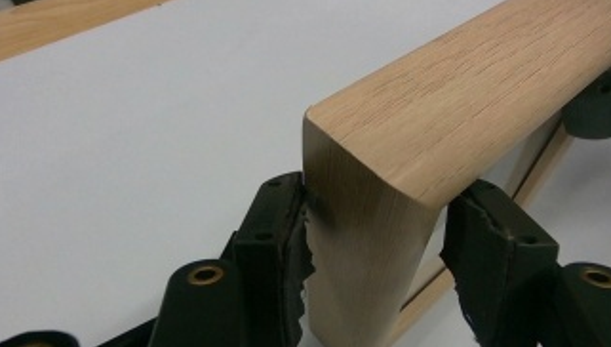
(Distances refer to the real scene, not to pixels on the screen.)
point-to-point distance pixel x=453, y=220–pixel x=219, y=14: 284 millimetres
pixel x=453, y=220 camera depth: 86 millimetres
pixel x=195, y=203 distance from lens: 215 millimetres
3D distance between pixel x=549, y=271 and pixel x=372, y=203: 33 millimetres
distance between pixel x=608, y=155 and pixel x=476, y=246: 220 millimetres
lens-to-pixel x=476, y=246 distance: 77 millimetres
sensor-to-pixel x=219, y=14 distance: 321 millimetres
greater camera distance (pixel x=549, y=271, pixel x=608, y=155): pixel x=608, y=155
